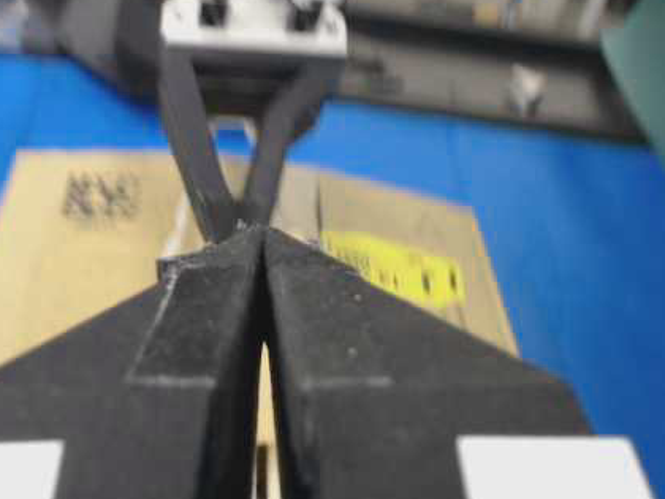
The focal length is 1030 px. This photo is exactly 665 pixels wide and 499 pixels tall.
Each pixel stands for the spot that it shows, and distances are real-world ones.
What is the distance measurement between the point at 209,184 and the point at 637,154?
0.55 meters

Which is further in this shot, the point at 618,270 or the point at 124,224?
the point at 618,270

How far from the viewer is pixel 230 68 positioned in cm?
34.1

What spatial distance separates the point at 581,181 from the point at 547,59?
0.20 m

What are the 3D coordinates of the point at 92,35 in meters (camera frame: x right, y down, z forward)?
(-0.174, -0.155, 0.734)

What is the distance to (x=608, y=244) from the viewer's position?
679 mm

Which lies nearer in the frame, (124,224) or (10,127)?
(124,224)

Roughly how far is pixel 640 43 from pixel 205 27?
603 millimetres

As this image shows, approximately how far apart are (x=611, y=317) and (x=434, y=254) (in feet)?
0.72

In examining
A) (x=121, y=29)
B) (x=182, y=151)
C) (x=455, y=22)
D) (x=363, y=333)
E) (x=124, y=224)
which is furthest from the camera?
(x=455, y=22)

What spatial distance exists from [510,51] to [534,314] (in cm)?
37.3

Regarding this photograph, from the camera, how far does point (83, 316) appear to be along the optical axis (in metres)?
0.36

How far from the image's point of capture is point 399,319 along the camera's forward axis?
11.7cm

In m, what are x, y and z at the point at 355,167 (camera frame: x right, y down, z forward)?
(0.015, -0.056, 0.695)

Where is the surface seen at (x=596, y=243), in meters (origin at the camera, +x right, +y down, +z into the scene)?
(0.170, -0.004, 0.678)

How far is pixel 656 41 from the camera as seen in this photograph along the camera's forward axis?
826 mm

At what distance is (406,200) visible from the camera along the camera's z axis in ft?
1.52

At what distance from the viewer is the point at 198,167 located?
0.32m

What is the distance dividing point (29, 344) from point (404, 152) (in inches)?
16.63

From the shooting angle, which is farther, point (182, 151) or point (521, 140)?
point (521, 140)

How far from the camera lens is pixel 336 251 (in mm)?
416

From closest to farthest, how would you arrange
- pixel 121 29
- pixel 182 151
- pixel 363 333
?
1. pixel 363 333
2. pixel 182 151
3. pixel 121 29

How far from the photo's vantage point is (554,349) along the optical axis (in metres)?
0.58
